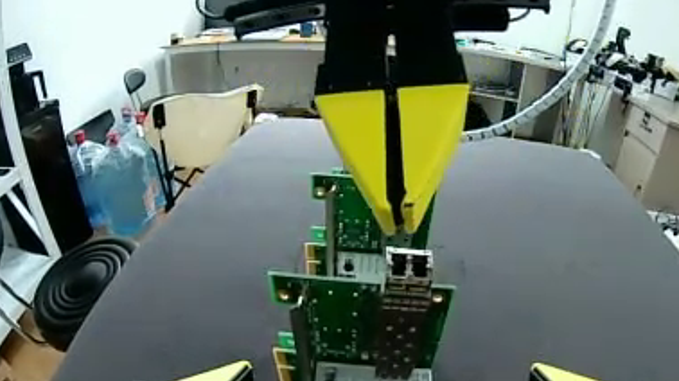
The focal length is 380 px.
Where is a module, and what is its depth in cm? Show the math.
Location: (365, 304)
Opposite edges: (271, 292), (441, 331)
Size in pixels = √((441 − 271)² + (331 − 292)²) = 174 px
Real size ≈ 6.4 cm
Depth = focal length × real size / size in pixels = 380 × 6.4 / 174 = 14.0 cm
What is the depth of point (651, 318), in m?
0.321
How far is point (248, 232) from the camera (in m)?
0.390
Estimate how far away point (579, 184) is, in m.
0.574
